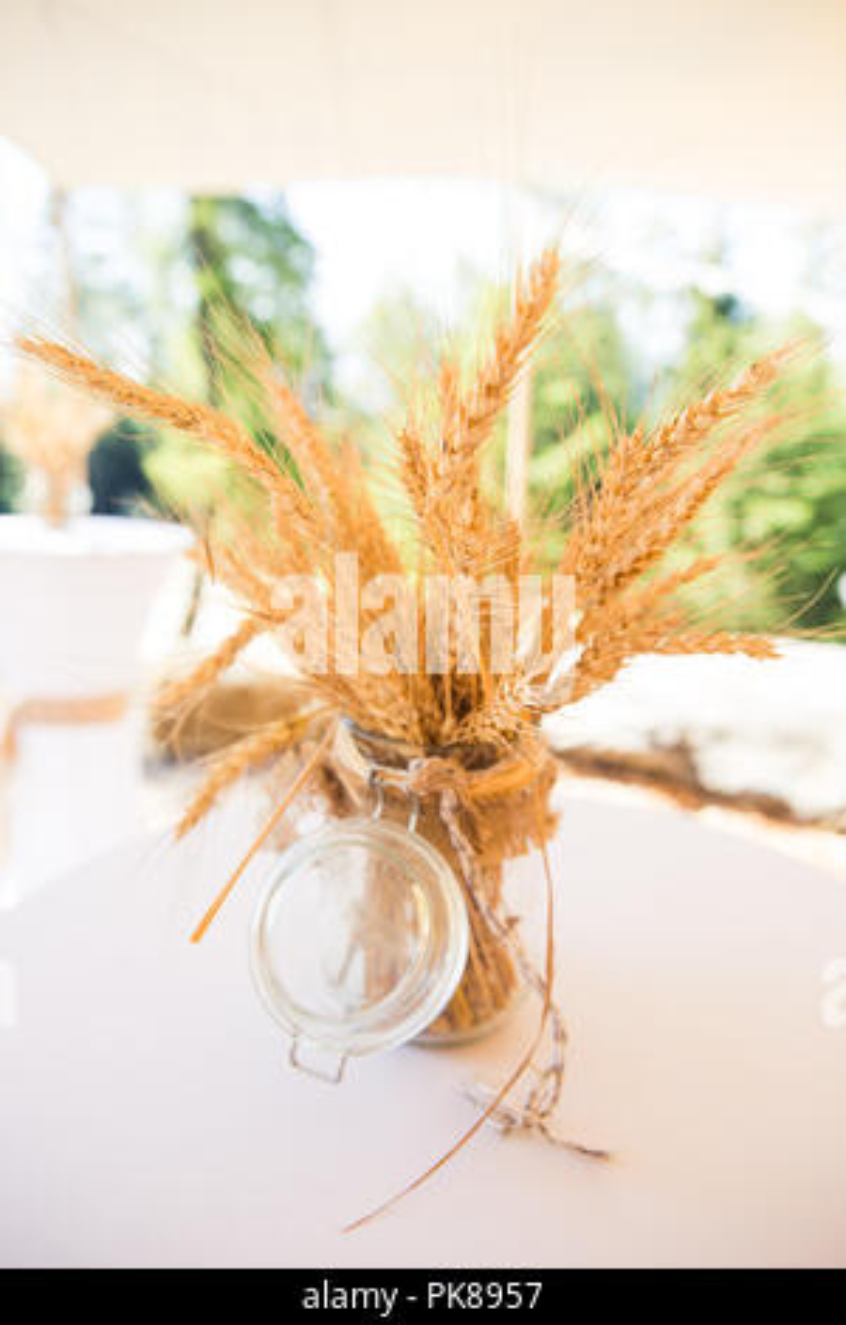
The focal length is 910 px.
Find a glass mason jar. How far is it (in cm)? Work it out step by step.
Pixel: (382, 926)
Edges: (376, 1050), (382, 740)
Size in pixels = √((382 - 376)² + (1050 - 740)²) = 310 px
Real size ≈ 13.5 cm
Depth = focal length · real size / size in pixels = 910 · 13.5 / 310 = 39.6 cm
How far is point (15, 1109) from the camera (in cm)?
39.6
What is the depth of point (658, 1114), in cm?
40.0
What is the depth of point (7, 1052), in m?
0.424
